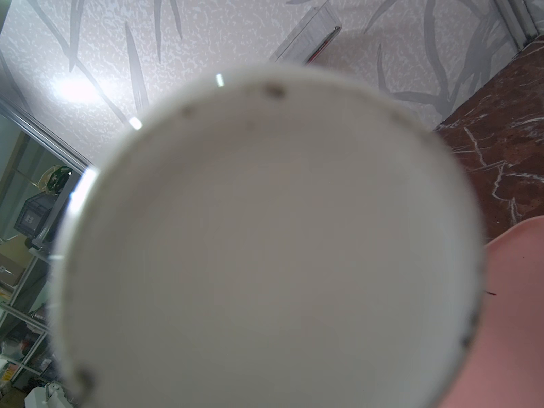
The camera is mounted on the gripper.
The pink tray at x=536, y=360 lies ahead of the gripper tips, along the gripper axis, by 6.7 centimeters.
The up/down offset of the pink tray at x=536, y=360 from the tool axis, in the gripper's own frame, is 13.0 centimeters down.
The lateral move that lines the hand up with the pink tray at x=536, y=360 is 25.1 centimeters to the right.
